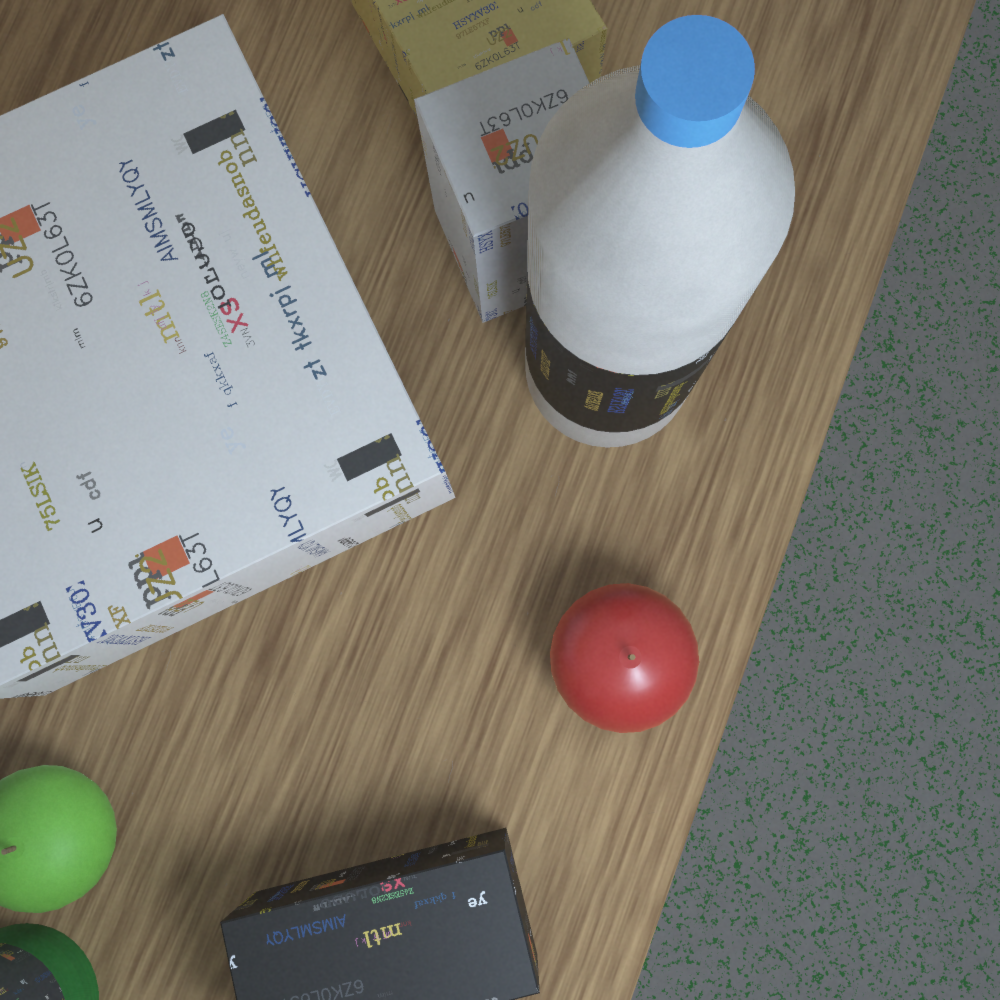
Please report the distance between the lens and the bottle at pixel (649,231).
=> The depth is 351 mm.
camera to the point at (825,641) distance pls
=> Depth: 1328 mm.
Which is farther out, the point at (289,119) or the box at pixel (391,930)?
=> That's the point at (289,119).
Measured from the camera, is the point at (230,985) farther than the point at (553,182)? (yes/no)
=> yes
